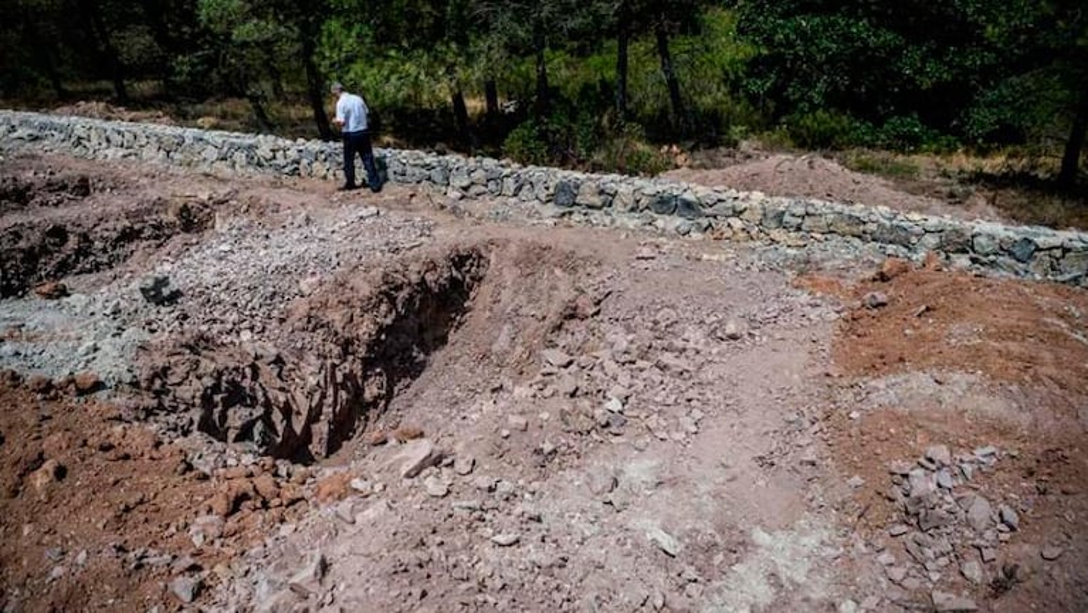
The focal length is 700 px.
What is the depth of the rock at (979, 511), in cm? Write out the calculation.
Opposite edges: (979, 495), (979, 532)
Actual size ≈ 29.3 cm
Size in the image = 532 - 495 = 37 px
Distance = focal length × actual size / size in the image = 700 × 29.3 / 37 = 554.3 cm
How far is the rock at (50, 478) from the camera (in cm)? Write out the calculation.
Opposite edges: (32, 486), (62, 463)
Actual size ≈ 30.5 cm
Size in the image = √((62 - 32)² + (486 - 463)²) = 38 px
Distance = focal length × actual size / size in the image = 700 × 30.5 / 38 = 561.8 cm
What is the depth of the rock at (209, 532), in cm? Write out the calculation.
Opposite edges: (188, 530), (224, 530)
Actual size ≈ 28.5 cm
Size in the image = 224 - 188 = 36 px
Distance = focal length × actual size / size in the image = 700 × 28.5 / 36 = 554.2 cm
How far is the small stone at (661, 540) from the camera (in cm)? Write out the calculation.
Opposite edges: (649, 528), (678, 555)
Actual size ≈ 33.5 cm
Size in the image = √((678 - 649)² + (555 - 528)²) = 40 px
Distance = focal length × actual size / size in the image = 700 × 33.5 / 40 = 586.2 cm
